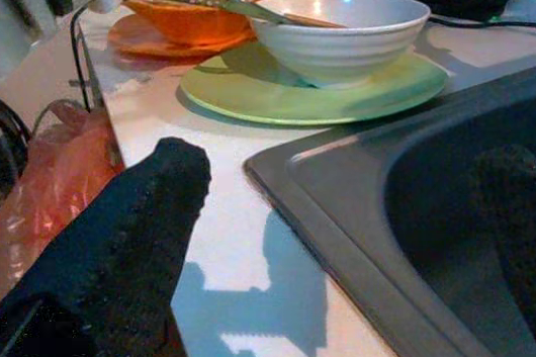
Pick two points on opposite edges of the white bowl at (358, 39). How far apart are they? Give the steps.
Physical span ≈ 12.1 cm
Edges: (259, 39), (414, 39)
Span in the image = 414 - 259 = 155 px
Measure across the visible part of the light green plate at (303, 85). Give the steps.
Physical span ≈ 21.8 cm
Edges: (183, 77), (435, 95)
Span in the image = sqrt((435 - 183)^2 + (95 - 77)^2) = 253 px
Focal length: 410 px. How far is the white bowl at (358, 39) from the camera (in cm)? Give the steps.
Depth = focal length * physical span / span in the image = 410 * 12.1 / 155 = 32.0 cm
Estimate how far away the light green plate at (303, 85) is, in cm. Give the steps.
Depth = focal length * physical span / span in the image = 410 * 21.8 / 253 = 35.3 cm
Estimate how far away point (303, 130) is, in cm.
29.6
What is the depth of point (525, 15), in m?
0.535
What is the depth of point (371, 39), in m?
0.293
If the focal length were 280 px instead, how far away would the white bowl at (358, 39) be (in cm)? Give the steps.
Depth = focal length * physical span / span in the image = 280 * 12.1 / 155 = 21.9 cm
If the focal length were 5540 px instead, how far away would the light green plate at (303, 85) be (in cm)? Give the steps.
Depth = focal length * physical span / span in the image = 5540 * 21.8 / 253 = 477.4 cm
